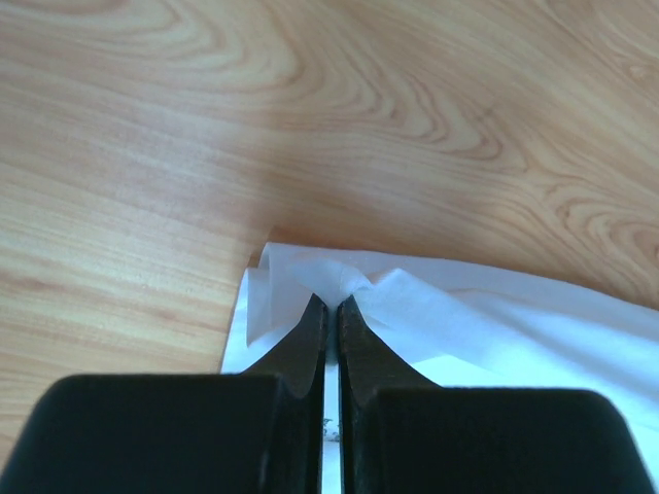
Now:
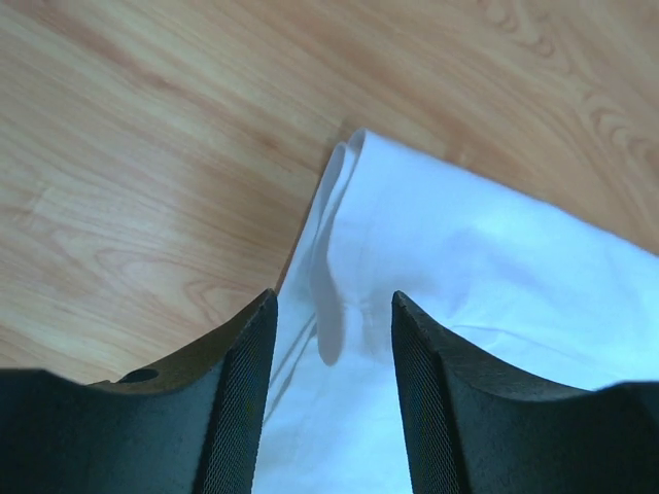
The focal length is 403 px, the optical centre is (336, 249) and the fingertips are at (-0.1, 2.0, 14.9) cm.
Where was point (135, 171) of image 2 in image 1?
[31, 360]
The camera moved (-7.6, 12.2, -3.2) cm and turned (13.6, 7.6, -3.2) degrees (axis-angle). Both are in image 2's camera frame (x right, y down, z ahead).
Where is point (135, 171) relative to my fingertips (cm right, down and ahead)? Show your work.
Match in image 1: (31, 360)
Lens distortion: small
Without the rotation = (31, 360) rotated by (-13.6, -7.6, 3.2) degrees = (-114, 472)
Parallax in y = 472 - 171 = 301 px
Pixels from centre = 472 - 249 = 223 px
Depth = (focal length * move down - pixels from centre * move ahead) / parallax = (403 * 12.2 - 223 * (-3.2)) / 301 = (4916.6 - (-713.6)) / 301 = 5630.2 / 301 = 18.7 cm
Right of the camera = (x - centre x) * depth / focal length = (135 - 336) * 18.7 / 403 = -9.3 cm
Down from the camera = (y - centre y) * depth / focal length = (171 - 249) * 18.7 / 403 = -3.6 cm
Offset = (right, down, depth) - fingertips = (-9.3, -3.6, 18.7) - (-0.1, 2.0, 14.9) = (-9.2, -5.6, 3.8) cm
Would the fingertips close on that exact spot? no
